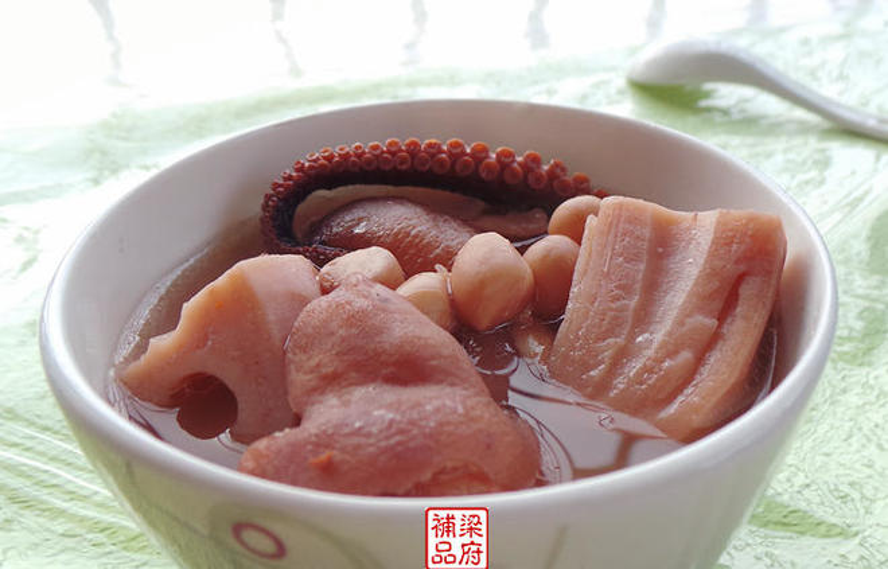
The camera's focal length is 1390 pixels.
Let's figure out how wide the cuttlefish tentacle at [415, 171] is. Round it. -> About 0.01 m
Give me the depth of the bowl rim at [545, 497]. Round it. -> About 0.17 m
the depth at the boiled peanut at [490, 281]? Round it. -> About 0.23 m
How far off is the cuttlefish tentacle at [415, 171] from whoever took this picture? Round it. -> About 0.27 m
